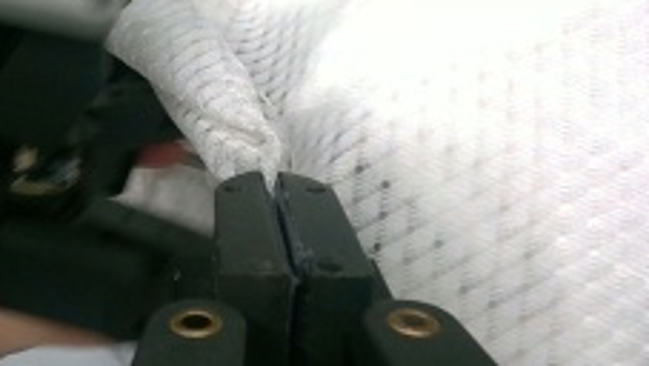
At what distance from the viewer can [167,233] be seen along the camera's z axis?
15.3 cm

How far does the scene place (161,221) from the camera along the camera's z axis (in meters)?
0.15

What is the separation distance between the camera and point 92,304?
0.14 metres

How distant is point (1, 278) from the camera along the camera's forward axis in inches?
5.10

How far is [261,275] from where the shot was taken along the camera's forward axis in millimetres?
79

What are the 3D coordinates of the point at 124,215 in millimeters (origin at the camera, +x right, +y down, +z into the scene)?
(-50, 8, 150)

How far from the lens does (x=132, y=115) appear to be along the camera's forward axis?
7.17 inches

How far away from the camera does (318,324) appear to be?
0.08m

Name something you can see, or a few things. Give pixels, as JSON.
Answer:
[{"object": "mesh cloth", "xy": [538, 132]}]

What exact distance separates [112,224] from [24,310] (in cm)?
2.9

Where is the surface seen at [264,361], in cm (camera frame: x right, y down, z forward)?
(-0.8, 2.3, 8.1)

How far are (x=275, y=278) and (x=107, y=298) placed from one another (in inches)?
2.90

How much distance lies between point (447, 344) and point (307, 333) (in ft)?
0.06

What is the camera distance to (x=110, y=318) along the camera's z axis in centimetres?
13.9
